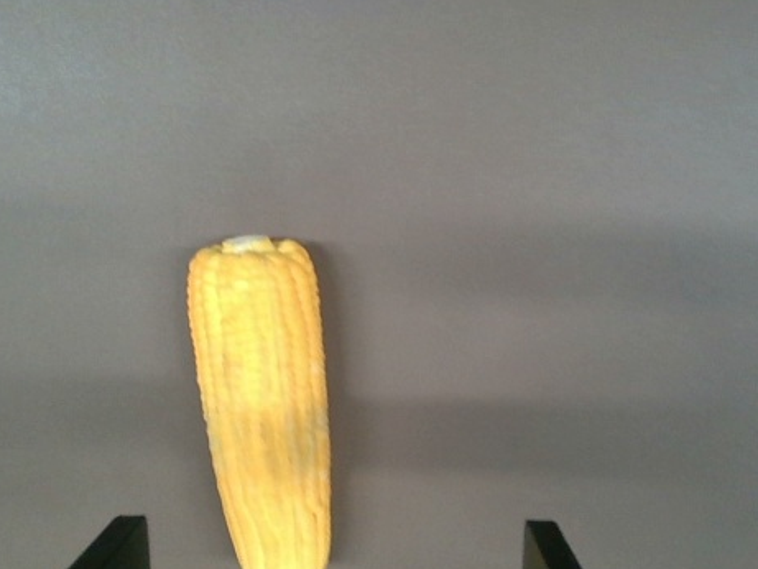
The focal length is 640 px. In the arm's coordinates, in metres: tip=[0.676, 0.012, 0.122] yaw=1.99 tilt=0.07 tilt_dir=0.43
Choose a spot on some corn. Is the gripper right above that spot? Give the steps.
Corn: pixel (254, 283)
Where the gripper would land: (357, 384)
Gap right in the picture ≈ -0.035 m
Gap up in the picture ≈ 0.053 m
Picture right, in the arm's axes = (cos(yaw), sin(yaw)) = (cos(1.99), sin(1.99)) = (-0.407, 0.913)
Picture up, in the arm's axes = (-sin(yaw), cos(yaw)) = (-0.913, -0.407)
Move = gap right × picture right + gap up × picture up = -0.035 × (-0.407, 0.913) + 0.053 × (-0.913, -0.407) = (-0.034, -0.054) m
New position = tip + move = (0.676, 0.012) + (-0.034, -0.054) = (0.642, -0.042) m
Distance to move = √((-0.034)² + (-0.054)²) = 0.064 m
Lined up (within 0.02 m)? 0.064 ≥ 0.02, so no
